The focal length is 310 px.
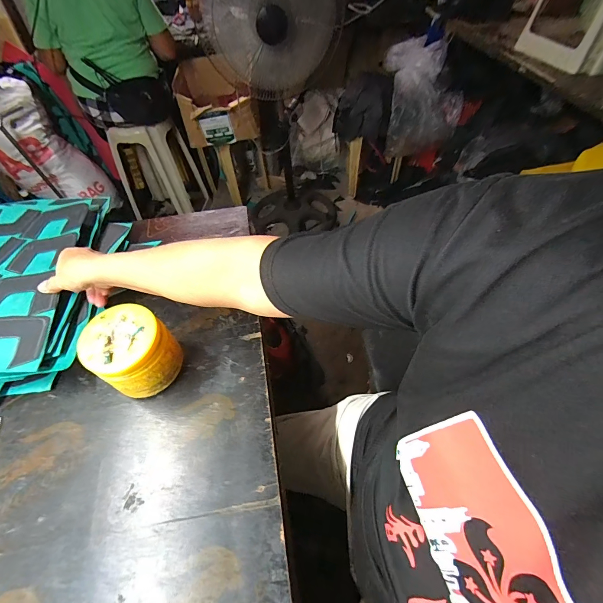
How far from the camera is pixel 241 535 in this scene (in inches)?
13.22

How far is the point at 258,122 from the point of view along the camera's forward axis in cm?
143.5

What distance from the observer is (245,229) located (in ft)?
2.087

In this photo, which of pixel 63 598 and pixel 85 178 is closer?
pixel 63 598

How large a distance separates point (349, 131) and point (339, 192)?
0.352 meters

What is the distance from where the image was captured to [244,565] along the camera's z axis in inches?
12.63

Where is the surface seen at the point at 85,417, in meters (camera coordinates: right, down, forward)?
(-0.290, 0.156, 0.417)

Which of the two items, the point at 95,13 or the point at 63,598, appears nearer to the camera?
the point at 63,598

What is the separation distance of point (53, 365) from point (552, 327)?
21.06 inches

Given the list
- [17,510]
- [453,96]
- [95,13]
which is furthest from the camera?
[453,96]

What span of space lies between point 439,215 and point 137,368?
0.357 meters

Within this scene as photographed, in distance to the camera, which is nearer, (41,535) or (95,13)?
(41,535)

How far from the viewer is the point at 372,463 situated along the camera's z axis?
40.9cm

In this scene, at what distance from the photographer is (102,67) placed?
1.171m

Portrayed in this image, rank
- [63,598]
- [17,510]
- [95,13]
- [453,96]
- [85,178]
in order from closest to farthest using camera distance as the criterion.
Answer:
1. [63,598]
2. [17,510]
3. [95,13]
4. [453,96]
5. [85,178]

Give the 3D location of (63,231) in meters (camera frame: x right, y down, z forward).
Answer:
(-0.420, -0.124, 0.547)

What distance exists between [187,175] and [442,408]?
1896 mm

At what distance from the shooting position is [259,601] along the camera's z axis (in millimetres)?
303

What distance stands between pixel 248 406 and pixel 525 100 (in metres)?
1.659

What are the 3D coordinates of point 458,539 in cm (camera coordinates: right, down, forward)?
(11.2, 17.1, 22.3)

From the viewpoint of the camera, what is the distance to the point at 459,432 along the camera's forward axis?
0.717ft

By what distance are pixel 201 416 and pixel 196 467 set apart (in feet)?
0.196

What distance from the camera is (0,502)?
0.360 metres
